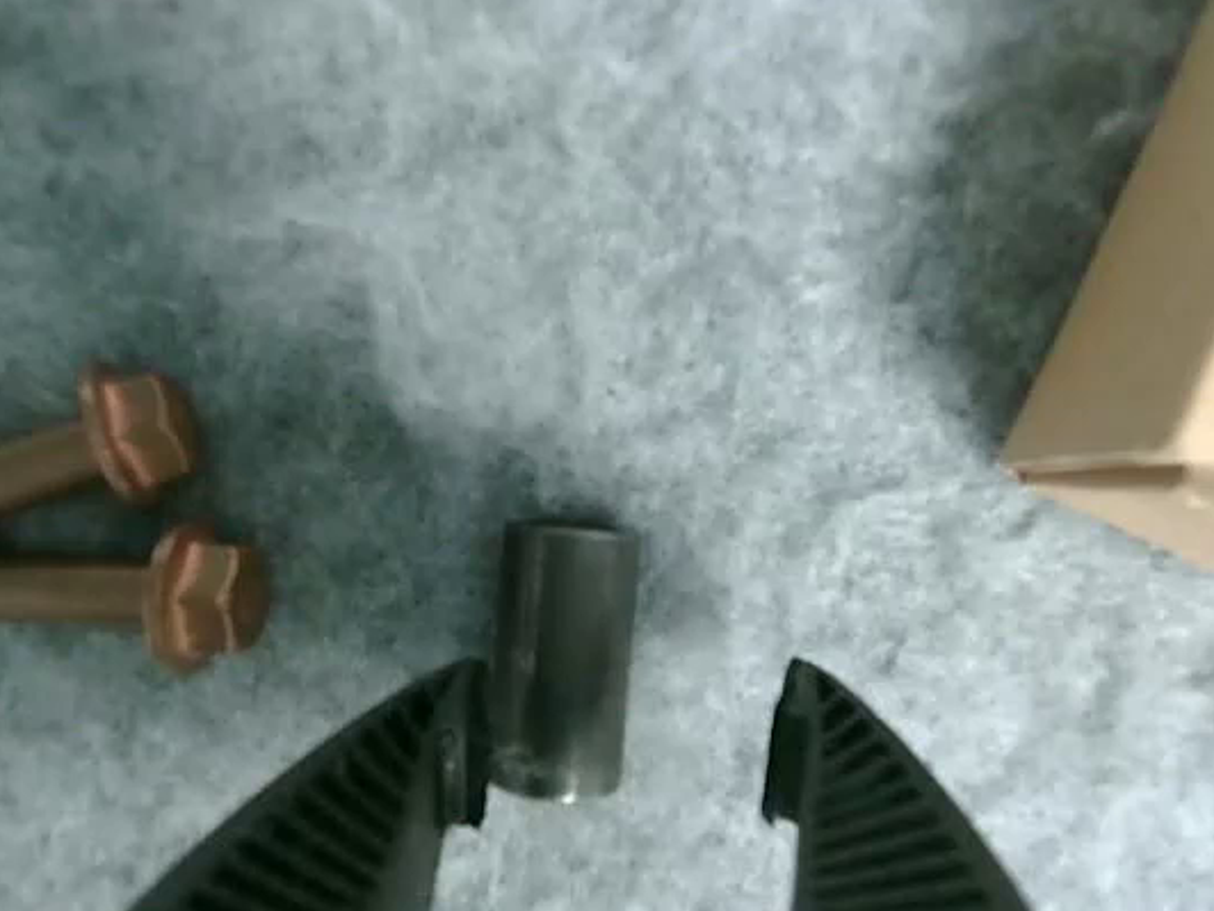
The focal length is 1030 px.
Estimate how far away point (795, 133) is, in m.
0.137
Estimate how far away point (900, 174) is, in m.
0.137
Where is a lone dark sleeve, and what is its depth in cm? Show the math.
Pixel: (567, 658)
Opposite edges: (548, 801), (572, 521)
Size in pixels = √((572 − 548)² + (801 − 521)²) = 281 px
Physical size ≈ 3.4 cm
Distance = focal length × physical size ÷ size in pixels = 1030 × 3.4 ÷ 281 = 12.5 cm
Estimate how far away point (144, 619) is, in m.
0.125
